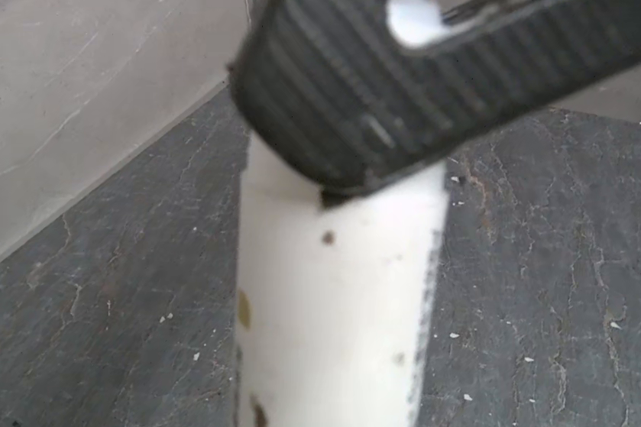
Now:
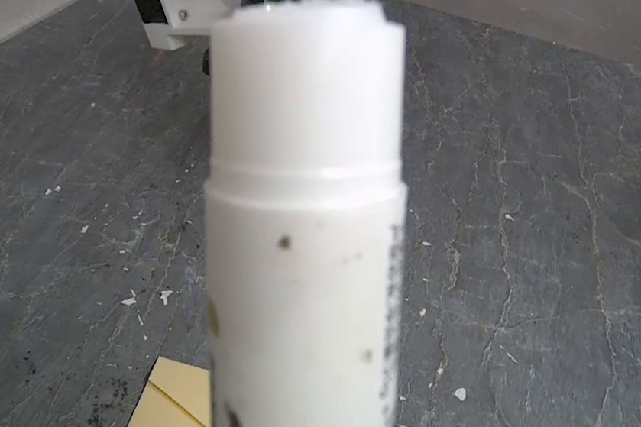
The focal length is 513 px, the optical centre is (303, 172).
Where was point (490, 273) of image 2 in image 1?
[601, 391]
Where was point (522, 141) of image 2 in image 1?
[618, 237]
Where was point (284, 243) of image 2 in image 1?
moved
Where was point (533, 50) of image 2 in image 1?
[619, 133]
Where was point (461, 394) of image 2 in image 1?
out of view
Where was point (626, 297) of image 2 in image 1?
out of view
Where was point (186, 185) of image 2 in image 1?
hidden
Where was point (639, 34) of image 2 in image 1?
out of view
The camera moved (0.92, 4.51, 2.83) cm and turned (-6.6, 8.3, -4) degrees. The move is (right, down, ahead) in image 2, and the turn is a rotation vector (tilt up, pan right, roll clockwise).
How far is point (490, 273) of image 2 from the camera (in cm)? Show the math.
Match in image 1: (601, 391)
Lens distortion: small, but non-square pixels can throw off triangulation
Estimated depth ≈ 38.3 cm
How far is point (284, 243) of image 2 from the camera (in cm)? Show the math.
Match in image 1: it moved, so can't triangulate
Estimated depth ≈ 5.5 cm
